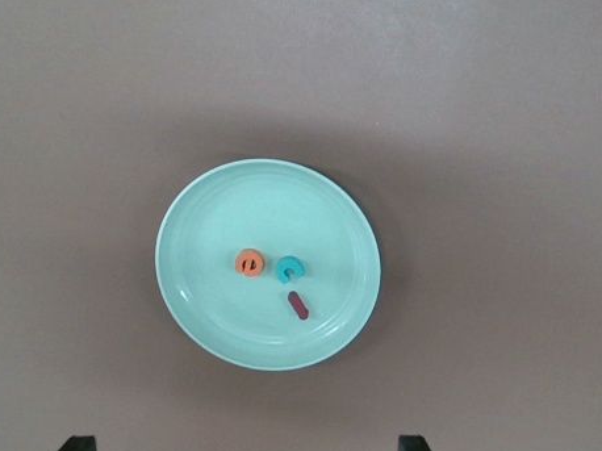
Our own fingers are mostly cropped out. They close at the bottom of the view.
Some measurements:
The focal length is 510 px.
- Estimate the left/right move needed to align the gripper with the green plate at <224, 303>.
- 4.4 cm left
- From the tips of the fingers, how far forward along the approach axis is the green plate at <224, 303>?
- about 31.2 cm
